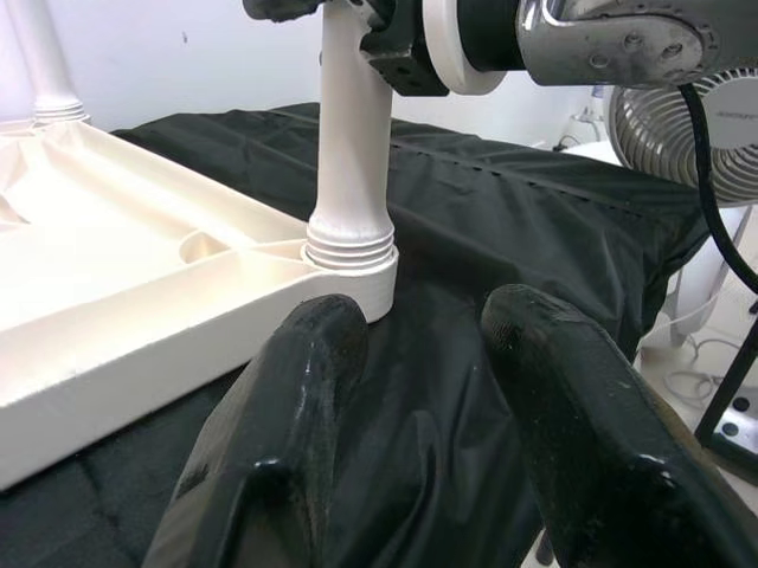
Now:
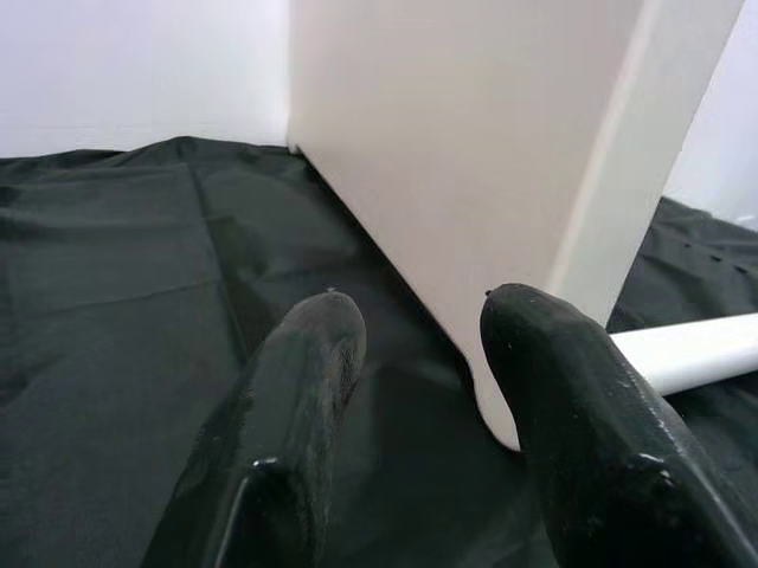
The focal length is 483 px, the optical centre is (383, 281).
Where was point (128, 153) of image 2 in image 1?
out of view
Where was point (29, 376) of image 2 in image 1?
out of view
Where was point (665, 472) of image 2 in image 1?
on the gripper
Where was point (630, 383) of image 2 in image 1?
on the gripper
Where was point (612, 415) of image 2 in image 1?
on the gripper
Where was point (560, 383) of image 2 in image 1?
on the gripper
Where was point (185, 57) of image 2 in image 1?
out of view
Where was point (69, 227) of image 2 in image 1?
out of view
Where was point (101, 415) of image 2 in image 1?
out of view
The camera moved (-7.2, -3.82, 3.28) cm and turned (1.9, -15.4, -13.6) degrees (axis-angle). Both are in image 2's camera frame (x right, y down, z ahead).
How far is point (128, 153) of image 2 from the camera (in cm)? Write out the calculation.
Same point in image 1: out of view, so can't triangulate
Depth ≈ 49.9 cm
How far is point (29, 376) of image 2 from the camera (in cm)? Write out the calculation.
Same point in image 1: out of view, so can't triangulate
Depth ≈ 23.7 cm
